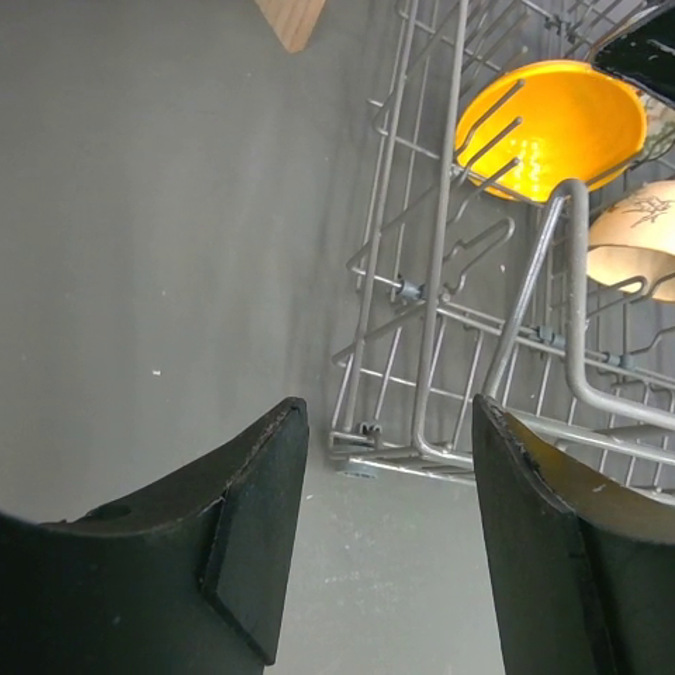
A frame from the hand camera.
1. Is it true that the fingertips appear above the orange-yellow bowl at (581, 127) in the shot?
no
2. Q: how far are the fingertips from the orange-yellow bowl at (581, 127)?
31.4cm
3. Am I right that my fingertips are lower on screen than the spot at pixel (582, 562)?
no
